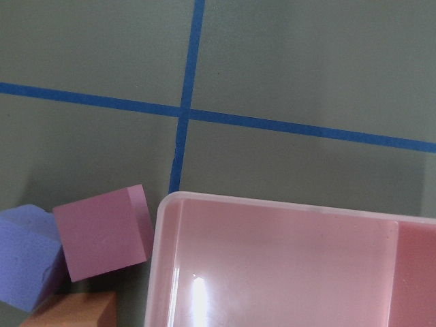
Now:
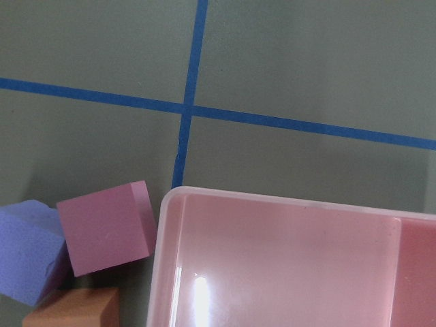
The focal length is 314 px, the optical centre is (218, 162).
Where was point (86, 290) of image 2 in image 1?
[83, 295]
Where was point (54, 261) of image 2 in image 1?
[50, 267]
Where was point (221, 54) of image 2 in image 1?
[218, 58]
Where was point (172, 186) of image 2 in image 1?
[169, 190]
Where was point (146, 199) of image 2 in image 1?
[143, 203]
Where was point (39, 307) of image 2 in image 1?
[36, 313]
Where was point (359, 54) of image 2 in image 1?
[355, 57]
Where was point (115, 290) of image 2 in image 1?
[112, 295]
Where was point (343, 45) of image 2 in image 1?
[339, 49]
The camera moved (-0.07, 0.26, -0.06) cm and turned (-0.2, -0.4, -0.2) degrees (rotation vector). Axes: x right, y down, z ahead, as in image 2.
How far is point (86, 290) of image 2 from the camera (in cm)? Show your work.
Same point in image 1: (83, 295)
Lens distortion: small
Without the rotation = (83, 295) rotated by (0.2, 0.4, 0.2) degrees = (85, 293)
Shift in y = 293 - 290 = 3 px, too small to triangulate
Estimated depth ~ 29.8 cm
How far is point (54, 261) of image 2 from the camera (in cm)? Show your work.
Same point in image 1: (50, 267)
Lens distortion: small
Without the rotation = (50, 267) rotated by (0.2, 0.4, 0.2) degrees = (53, 265)
Shift in y = 265 - 261 = 4 px, too small to triangulate
Estimated depth ~ 24.6 cm
